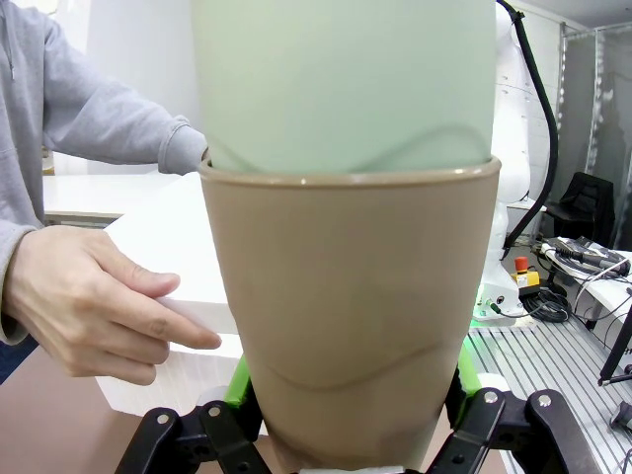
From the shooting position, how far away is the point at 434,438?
1.066ft

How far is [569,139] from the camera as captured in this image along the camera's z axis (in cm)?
298.5

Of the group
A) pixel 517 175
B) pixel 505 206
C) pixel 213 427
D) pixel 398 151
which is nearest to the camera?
pixel 398 151

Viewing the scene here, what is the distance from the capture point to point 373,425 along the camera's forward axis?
0.090 meters

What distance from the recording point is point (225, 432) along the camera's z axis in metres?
0.087

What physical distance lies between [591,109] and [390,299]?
3.904 metres

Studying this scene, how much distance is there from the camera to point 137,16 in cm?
171.0

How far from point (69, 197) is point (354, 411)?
1.451 metres

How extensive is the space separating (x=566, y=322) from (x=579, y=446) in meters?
0.942

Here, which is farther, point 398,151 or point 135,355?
point 135,355

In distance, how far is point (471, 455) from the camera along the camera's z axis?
0.070m

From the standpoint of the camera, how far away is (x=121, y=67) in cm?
173.7

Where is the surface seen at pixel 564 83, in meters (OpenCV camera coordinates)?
(2.694, -1.740, 2.965)

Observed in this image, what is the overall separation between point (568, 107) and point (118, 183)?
4049mm

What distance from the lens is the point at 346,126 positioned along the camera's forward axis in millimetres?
60

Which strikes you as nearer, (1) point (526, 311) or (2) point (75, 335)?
(2) point (75, 335)

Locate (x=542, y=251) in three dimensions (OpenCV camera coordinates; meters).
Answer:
(0.747, 0.028, 1.028)

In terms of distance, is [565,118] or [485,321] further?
[565,118]

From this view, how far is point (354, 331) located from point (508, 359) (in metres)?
0.739

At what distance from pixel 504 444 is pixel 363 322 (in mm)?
66

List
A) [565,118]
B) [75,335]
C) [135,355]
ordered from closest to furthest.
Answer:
[75,335]
[135,355]
[565,118]

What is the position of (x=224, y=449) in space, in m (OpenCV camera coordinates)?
(-0.024, 0.054, 0.081)

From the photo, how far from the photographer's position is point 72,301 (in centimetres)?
16.4
